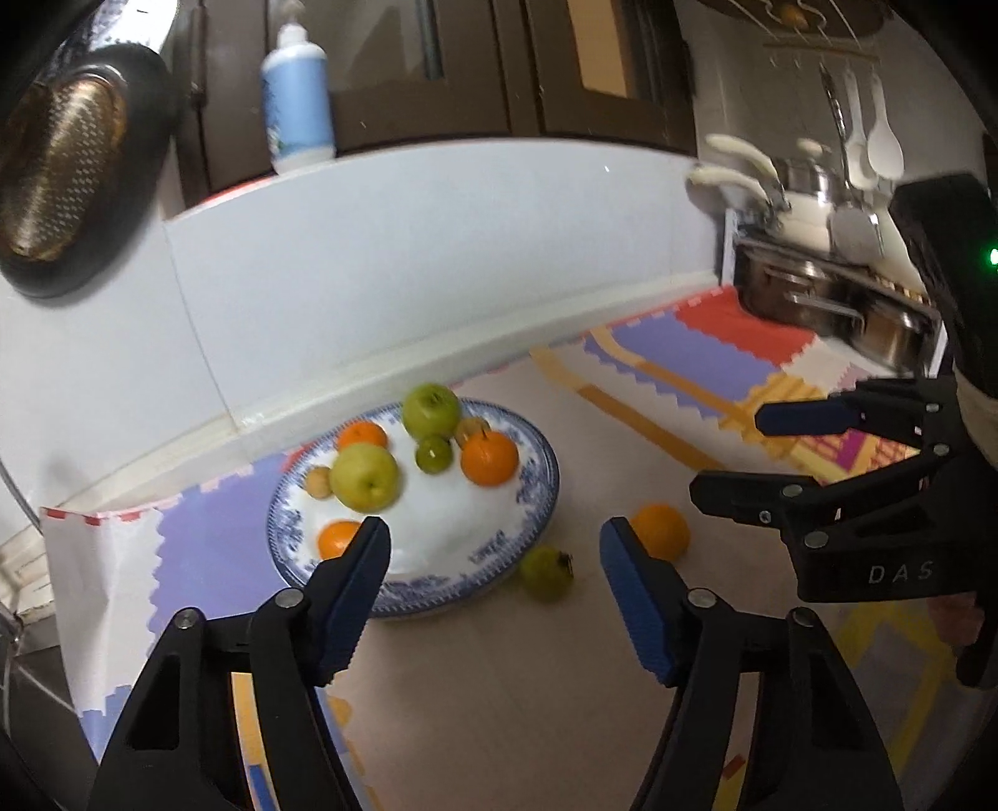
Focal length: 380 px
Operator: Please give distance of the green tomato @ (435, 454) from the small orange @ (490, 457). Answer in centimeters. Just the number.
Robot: 4.7
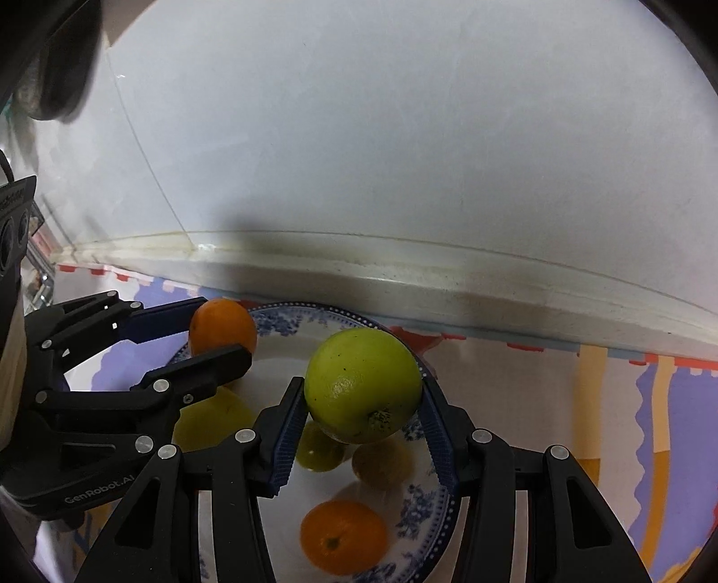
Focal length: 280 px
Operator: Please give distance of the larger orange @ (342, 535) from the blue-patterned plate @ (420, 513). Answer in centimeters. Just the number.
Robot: 4.3
